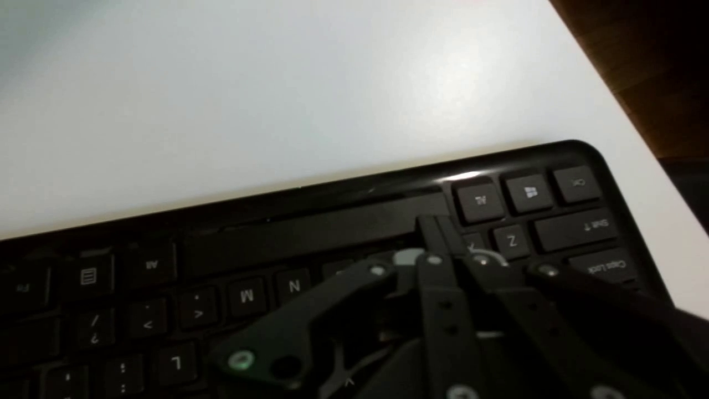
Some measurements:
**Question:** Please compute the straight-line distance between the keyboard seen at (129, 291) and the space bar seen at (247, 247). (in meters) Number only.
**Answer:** 0.048

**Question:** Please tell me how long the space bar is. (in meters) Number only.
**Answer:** 0.112

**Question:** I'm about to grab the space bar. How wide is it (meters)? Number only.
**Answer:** 0.016

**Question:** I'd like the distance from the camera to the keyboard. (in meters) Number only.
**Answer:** 0.160

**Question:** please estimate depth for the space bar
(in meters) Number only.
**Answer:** 0.168

